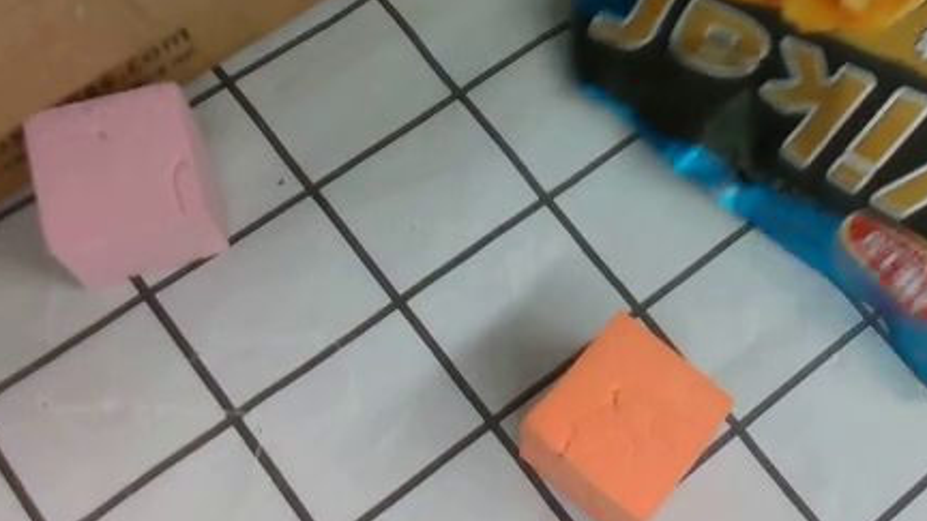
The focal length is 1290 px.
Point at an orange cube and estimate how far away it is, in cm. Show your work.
Location: (619, 432)
Endpoints: (566, 493), (680, 356)
Span in the image = √((680 - 566)² + (493 - 356)²) = 178 px
Actual span ≈ 4.1 cm
Distance from the camera = focal length × actual span / span in the image = 1290 × 4.1 / 178 = 29.7 cm
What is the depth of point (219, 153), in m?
0.342
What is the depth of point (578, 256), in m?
0.338
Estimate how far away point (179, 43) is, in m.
0.327
